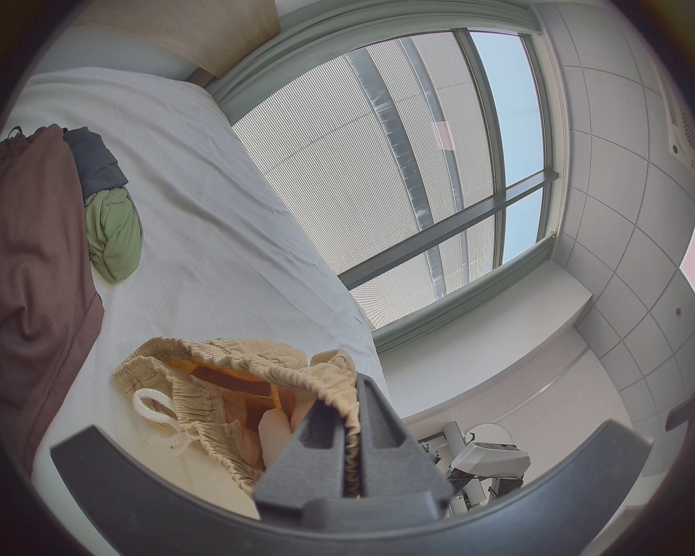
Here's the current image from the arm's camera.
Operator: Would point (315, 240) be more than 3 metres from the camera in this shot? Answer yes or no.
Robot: No.
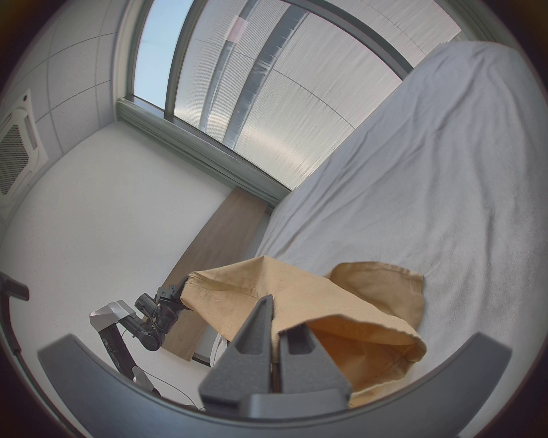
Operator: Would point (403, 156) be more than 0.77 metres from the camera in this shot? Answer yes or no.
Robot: No.
